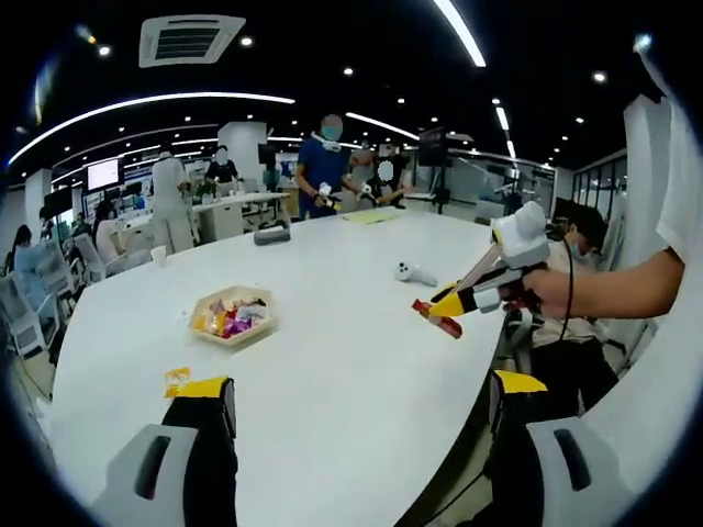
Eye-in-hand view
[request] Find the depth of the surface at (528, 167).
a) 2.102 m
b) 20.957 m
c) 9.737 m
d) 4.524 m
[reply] d
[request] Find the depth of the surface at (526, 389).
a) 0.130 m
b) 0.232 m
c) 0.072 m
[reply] c
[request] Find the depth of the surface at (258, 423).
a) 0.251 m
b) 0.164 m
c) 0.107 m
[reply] a
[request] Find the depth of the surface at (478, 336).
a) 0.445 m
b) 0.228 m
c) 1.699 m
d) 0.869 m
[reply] a
